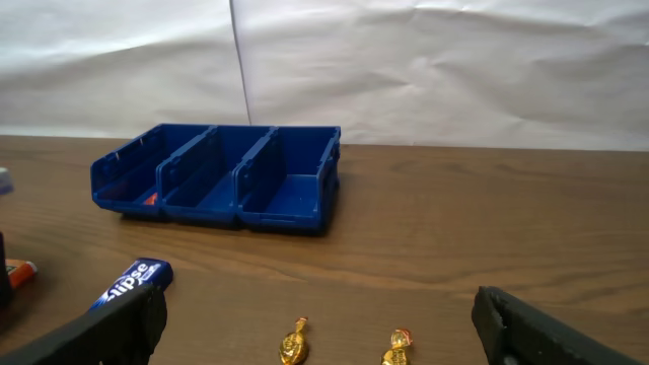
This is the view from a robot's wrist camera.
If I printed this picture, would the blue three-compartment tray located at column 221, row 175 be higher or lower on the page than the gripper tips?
higher
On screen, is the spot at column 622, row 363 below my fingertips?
yes
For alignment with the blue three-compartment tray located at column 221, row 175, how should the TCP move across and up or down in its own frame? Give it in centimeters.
16.4 to the left, 15.6 down
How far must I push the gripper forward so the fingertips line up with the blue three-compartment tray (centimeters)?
38.3
